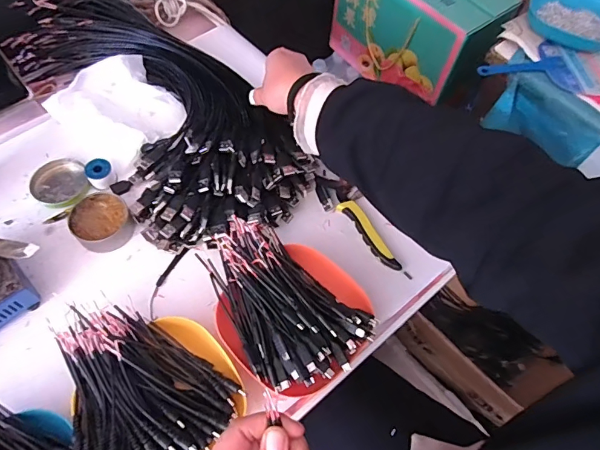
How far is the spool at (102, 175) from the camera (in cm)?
51.8
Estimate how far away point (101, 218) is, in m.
0.477
